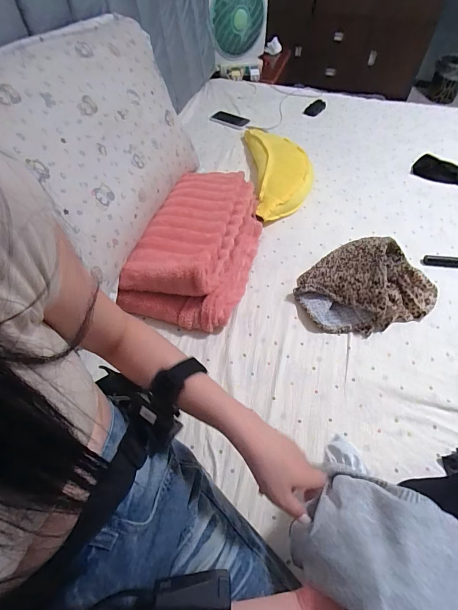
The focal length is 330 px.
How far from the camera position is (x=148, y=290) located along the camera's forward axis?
66.6 centimetres

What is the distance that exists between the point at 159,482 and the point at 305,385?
0.341 meters

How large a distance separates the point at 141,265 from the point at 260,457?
444mm

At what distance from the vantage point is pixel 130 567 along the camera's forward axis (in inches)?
12.52

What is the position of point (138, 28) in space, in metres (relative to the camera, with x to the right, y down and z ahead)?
(-0.221, -0.672, 0.816)

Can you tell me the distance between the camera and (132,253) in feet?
2.255

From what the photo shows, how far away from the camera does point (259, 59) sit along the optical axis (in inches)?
67.66

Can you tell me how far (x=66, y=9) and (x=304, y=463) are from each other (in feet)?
3.110

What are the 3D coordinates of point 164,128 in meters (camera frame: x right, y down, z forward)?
(-0.162, -0.441, 0.834)

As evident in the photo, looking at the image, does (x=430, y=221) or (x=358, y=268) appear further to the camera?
(x=430, y=221)

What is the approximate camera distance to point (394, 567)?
1.021ft

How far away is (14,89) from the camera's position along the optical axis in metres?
0.532

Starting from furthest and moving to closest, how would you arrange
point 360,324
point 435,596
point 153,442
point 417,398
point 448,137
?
point 448,137
point 360,324
point 417,398
point 153,442
point 435,596

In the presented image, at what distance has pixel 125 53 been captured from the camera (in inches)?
29.41

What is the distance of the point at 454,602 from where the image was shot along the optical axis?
29.6cm

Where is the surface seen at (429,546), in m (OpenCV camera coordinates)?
(0.196, 0.237, 0.322)

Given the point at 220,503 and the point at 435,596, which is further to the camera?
the point at 220,503

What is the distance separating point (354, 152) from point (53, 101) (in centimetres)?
95.7

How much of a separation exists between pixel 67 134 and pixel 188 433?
0.558 meters

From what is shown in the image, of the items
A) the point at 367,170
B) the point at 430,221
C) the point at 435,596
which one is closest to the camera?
the point at 435,596

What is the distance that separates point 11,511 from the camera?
0.193m

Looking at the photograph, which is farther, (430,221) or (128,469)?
(430,221)

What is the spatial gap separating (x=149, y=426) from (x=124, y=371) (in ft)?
0.247
